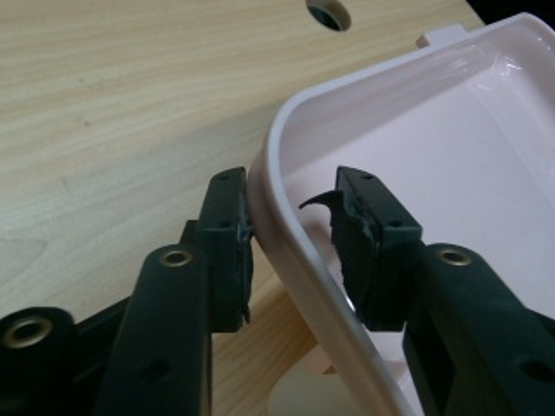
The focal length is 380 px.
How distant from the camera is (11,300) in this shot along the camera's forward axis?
6.37 inches

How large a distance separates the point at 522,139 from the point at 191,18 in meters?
0.246

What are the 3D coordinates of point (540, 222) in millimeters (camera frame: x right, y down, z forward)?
(159, 9, 232)

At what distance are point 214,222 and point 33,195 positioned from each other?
0.478ft

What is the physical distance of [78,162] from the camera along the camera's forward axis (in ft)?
0.652

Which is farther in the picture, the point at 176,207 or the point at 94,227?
the point at 176,207

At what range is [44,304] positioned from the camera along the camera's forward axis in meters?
0.167

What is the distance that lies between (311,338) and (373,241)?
0.488 feet

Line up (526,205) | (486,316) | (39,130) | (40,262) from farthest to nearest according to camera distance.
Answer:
(526,205)
(39,130)
(40,262)
(486,316)

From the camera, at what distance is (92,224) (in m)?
0.190

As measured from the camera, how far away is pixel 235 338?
199 mm

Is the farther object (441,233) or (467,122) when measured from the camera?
(467,122)

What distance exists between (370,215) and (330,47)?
0.283 metres

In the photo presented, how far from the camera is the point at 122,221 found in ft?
0.646

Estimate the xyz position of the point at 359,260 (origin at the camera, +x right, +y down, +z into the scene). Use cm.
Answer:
(2.0, 1.3, 9.4)

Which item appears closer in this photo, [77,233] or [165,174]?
[77,233]

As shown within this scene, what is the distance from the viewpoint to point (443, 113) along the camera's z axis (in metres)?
0.229

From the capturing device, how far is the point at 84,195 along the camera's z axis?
0.634ft

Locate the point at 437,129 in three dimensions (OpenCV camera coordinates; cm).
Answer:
(9.3, -4.6, 22.3)

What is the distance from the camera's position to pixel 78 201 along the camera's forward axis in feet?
0.626

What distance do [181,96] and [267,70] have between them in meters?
0.078

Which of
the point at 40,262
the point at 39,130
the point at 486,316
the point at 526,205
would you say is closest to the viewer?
the point at 486,316
